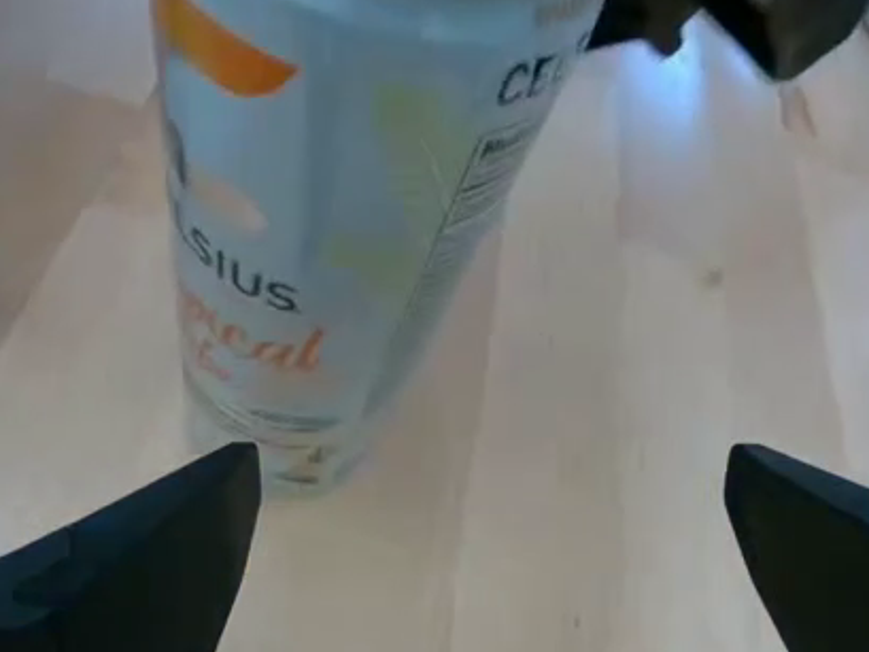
Aligning the TCP with the can @ 336,215 requires a shift to the left.
